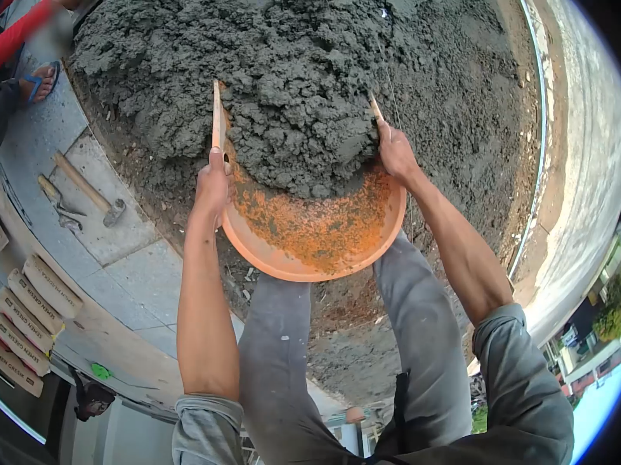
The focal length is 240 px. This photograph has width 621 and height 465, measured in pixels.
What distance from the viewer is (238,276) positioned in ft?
2.642

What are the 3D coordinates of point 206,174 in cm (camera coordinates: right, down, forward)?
(-15.8, -9.1, 33.5)

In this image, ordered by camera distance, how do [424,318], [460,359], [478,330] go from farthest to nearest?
[424,318], [460,359], [478,330]

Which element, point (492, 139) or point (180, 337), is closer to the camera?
point (180, 337)

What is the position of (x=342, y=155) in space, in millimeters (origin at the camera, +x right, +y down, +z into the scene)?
(59, -137, 408)

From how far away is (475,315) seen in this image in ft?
0.849

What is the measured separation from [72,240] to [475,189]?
151.6cm

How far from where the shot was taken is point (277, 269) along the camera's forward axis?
408 millimetres

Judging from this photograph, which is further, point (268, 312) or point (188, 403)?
point (268, 312)

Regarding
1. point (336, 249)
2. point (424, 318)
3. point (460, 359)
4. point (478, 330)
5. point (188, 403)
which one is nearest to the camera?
point (188, 403)

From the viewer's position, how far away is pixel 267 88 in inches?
13.25

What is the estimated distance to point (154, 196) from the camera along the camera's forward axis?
1.871 feet

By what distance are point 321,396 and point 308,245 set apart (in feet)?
6.291

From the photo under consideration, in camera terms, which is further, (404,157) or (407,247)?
(407,247)

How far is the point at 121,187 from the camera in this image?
0.483 m

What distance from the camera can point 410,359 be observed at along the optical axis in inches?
13.07

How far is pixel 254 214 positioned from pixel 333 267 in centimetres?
19.2

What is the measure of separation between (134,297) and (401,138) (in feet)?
3.412

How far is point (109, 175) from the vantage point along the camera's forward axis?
0.460m

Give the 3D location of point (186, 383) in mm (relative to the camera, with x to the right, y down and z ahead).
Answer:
(-149, 189, 222)

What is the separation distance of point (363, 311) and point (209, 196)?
946mm

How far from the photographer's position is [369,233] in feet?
1.622

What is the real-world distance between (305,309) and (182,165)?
447 millimetres
